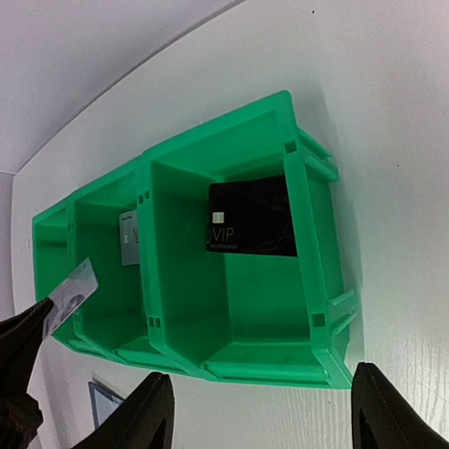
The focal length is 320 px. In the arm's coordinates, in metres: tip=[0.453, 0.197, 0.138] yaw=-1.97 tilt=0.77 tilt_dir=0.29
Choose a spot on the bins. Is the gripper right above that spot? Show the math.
Bins: pixel (263, 323)
Spot straight below the gripper: (323, 343)
Error right in the image: about -0.078 m
Error up in the image: about -0.009 m, ignoring height (the point only appears above the landing spot because of the viewpoint)
Image right, in the arm's axes = (cos(yaw), sin(yaw)) = (cos(-1.97), sin(-1.97)) = (-0.389, -0.921)
Image up, in the arm's axes = (-sin(yaw), cos(yaw)) = (0.921, -0.389)
Move = error right * image right + error up * image up = -0.078 * (-0.389, -0.921) + (-0.009) * (0.921, -0.389) = (0.022, 0.075) m
Goal = tip + move = (0.453, 0.197) + (0.022, 0.075) = (0.475, 0.272) m
Distance to move = sqrt(0.022^2 + 0.075^2) = 0.078 m
Lined up (within 0.02 m)? 0.078 >= 0.02, so no
